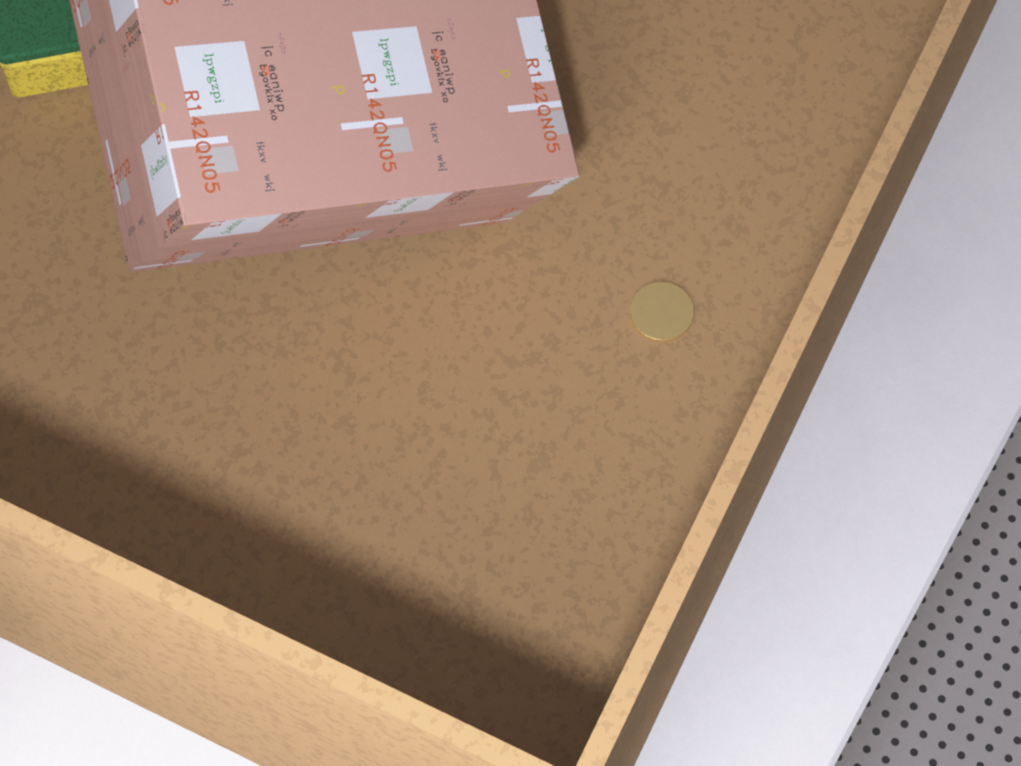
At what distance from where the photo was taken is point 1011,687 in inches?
66.03

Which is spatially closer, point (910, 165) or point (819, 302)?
point (819, 302)

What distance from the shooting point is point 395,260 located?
2.900ft

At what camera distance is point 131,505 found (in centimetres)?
84.4

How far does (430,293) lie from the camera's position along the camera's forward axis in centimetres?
87.9

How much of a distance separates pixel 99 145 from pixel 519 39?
18.1 cm

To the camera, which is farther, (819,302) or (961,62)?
(961,62)

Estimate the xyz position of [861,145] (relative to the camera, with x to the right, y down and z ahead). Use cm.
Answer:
(13.9, -9.4, 90.6)

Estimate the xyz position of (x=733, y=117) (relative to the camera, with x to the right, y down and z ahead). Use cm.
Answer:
(8.9, -10.5, 91.1)

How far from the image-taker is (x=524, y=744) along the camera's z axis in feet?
2.659

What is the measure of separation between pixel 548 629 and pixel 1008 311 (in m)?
0.220

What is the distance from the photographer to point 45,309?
87.4 centimetres

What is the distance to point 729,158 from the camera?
2.964 feet

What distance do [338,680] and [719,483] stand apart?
0.125 meters

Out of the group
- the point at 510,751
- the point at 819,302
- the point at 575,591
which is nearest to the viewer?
the point at 510,751

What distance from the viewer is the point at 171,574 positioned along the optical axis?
32.82 inches

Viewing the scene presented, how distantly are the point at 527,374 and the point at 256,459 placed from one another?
10.7 cm
